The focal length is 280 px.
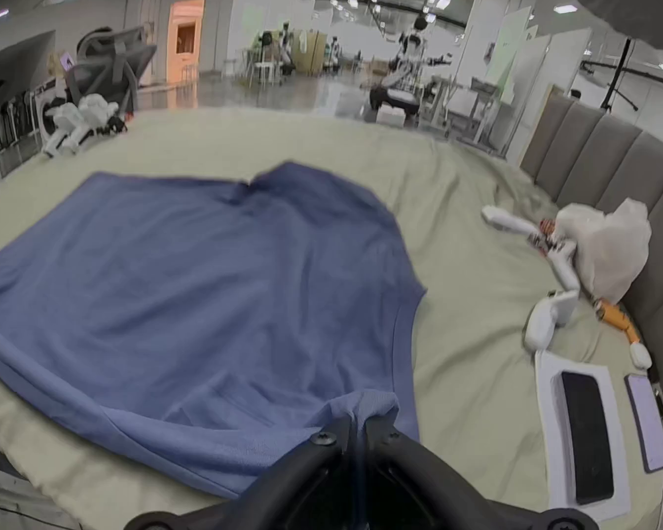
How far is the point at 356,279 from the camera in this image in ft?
1.05

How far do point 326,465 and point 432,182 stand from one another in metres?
0.60

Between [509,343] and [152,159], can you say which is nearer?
[509,343]

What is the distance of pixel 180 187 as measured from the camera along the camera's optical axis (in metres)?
0.44

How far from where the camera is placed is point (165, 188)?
0.44 metres

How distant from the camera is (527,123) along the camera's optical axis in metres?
2.28

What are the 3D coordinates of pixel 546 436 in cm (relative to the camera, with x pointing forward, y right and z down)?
(18.7, 21.5, 16.9)

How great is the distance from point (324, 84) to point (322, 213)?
5.87 m

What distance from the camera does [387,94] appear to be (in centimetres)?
328.1

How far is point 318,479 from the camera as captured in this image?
63mm

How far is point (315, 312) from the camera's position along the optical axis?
28.2 centimetres

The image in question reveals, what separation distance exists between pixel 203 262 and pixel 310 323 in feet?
0.50

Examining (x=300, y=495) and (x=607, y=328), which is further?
(x=607, y=328)

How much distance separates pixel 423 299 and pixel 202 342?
24.2 cm

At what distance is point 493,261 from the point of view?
391 mm

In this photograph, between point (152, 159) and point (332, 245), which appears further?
point (152, 159)

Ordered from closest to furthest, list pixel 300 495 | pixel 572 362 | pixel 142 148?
pixel 300 495 → pixel 572 362 → pixel 142 148

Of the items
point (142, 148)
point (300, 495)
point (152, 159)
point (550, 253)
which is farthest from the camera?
point (142, 148)

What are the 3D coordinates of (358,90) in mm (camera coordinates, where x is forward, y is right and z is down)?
(4778, 421, -3374)

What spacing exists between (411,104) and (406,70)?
541 mm

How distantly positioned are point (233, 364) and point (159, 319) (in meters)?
0.10

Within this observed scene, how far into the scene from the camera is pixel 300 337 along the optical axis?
25.7 cm

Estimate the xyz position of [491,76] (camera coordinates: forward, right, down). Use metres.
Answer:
(2.792, 1.994, -2.594)
